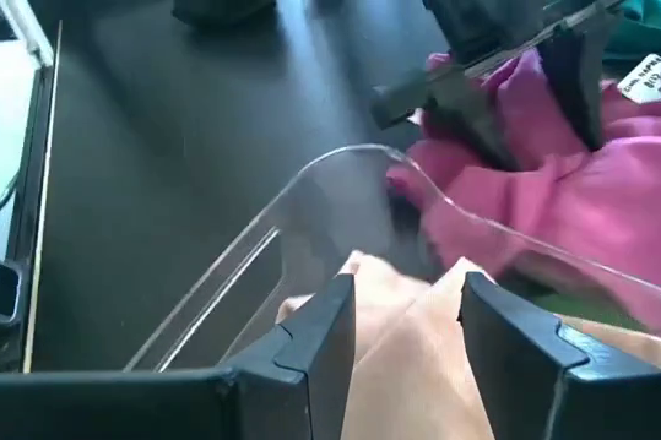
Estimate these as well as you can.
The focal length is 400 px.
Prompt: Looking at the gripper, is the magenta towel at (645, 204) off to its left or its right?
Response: Right.

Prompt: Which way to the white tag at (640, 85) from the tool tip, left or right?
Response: Right.

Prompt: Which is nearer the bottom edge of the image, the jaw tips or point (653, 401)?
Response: Point (653, 401).

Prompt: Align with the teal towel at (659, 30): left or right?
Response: Right.

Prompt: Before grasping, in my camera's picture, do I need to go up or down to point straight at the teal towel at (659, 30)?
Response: Up.

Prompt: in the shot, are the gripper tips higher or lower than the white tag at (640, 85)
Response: Lower.

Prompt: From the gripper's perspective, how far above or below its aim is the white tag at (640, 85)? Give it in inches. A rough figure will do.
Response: Up 2 inches.

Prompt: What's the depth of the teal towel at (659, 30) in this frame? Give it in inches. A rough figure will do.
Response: 12 inches.

